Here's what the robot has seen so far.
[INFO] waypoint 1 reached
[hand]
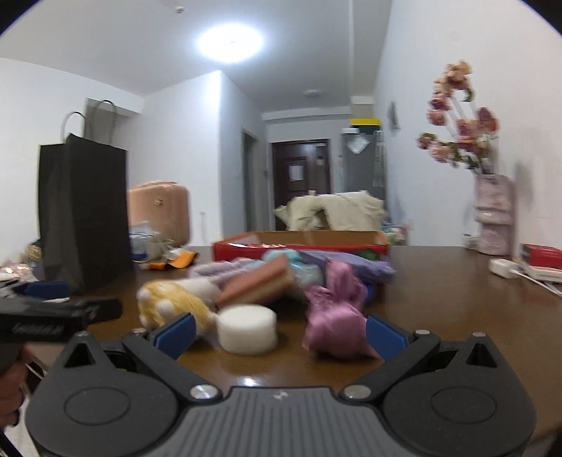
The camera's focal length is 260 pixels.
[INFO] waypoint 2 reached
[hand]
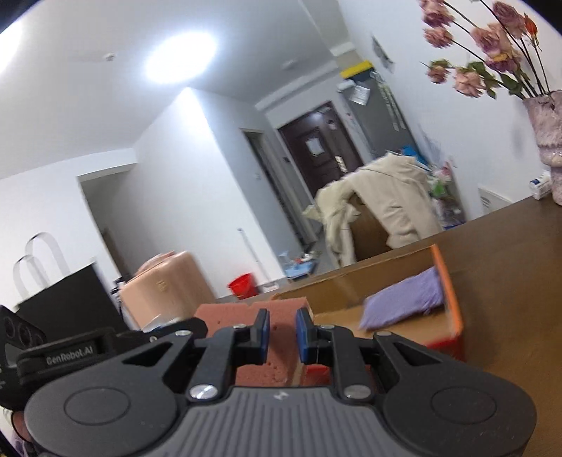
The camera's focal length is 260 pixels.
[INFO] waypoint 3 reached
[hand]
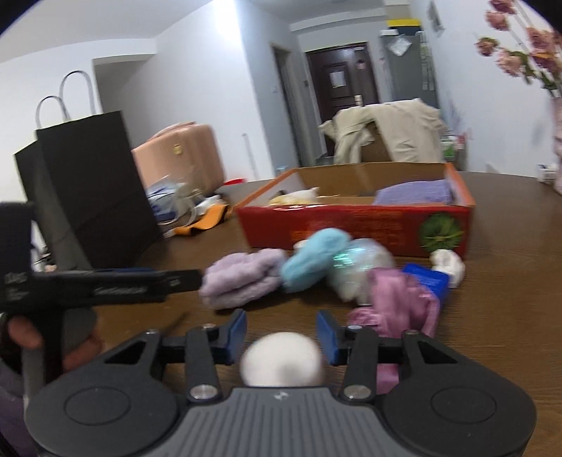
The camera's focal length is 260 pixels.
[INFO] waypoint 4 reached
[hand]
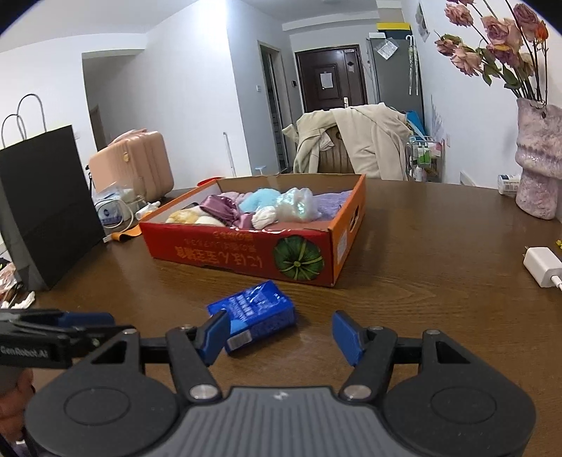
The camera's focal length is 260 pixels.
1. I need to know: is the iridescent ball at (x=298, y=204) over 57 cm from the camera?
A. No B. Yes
A.
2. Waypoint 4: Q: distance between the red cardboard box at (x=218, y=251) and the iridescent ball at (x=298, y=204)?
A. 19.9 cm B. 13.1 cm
B.
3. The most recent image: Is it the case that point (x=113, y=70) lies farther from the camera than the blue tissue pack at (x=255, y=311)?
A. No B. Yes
B.
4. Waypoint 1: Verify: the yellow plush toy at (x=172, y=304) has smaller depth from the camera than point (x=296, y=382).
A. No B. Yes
A.
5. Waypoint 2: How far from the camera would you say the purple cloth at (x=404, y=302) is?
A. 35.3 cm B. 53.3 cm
A.
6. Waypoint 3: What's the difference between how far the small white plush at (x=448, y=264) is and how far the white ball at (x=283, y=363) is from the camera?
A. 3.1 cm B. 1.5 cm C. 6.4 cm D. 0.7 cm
C.
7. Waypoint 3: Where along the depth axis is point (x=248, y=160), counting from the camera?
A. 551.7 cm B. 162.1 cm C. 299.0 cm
C.
